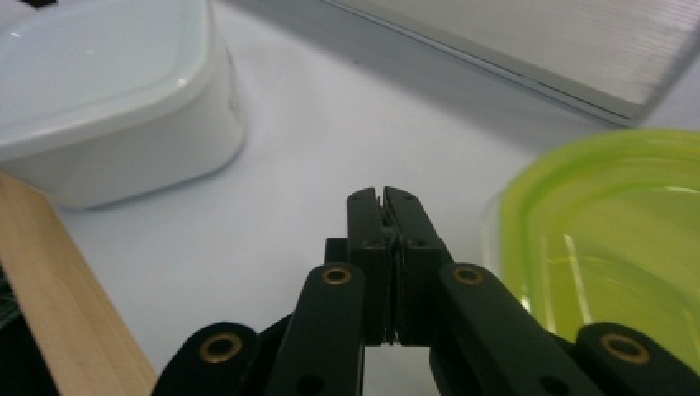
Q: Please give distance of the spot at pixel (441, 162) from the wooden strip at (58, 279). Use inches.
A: ~9.2in.
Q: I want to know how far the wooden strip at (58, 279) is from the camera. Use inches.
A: ~8.3in.
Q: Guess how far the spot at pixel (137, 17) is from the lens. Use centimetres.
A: ~19.0cm.
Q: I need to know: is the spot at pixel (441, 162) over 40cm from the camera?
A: No.
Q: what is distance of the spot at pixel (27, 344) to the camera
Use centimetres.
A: ~23.3cm.
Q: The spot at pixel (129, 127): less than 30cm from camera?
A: Yes.
